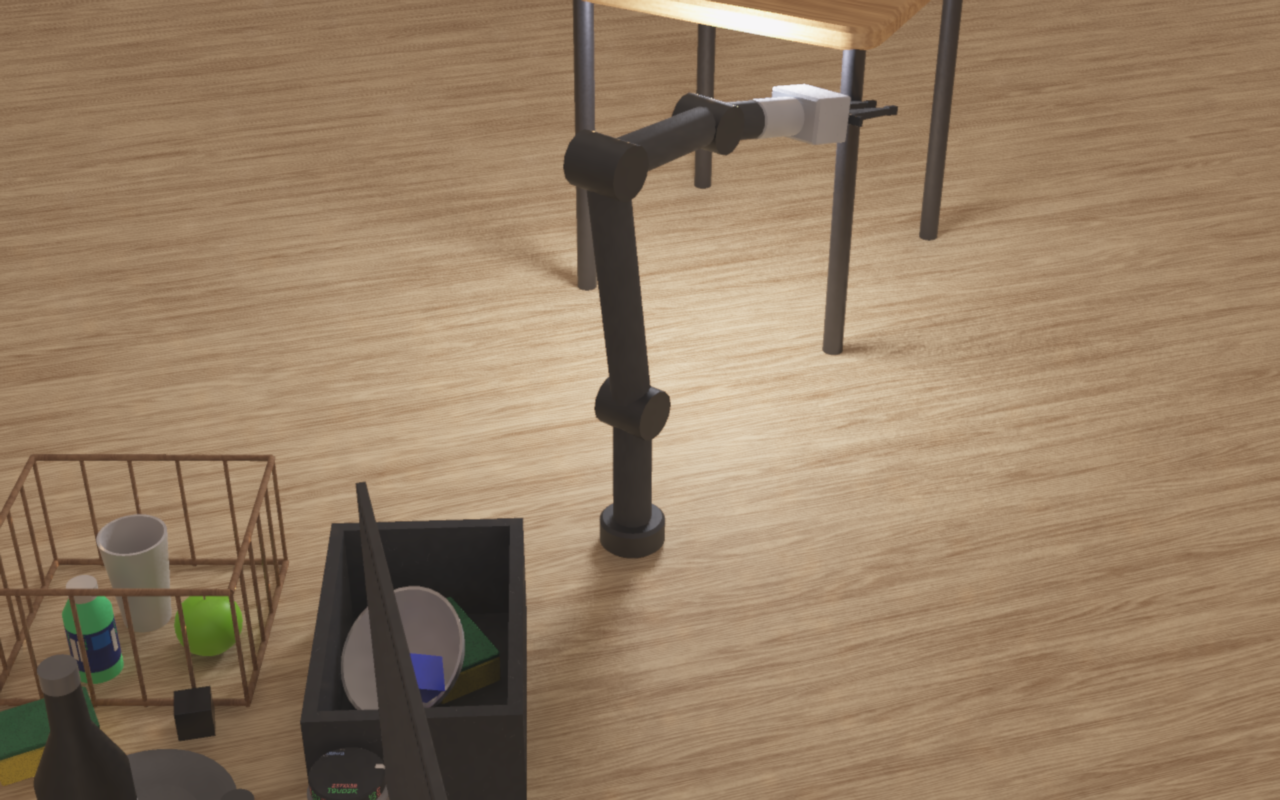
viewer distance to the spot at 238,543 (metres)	1.93
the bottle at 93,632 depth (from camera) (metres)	1.74
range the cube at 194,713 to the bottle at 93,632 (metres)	0.15
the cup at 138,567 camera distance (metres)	1.79
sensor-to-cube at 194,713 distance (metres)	1.69
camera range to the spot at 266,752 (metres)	1.70
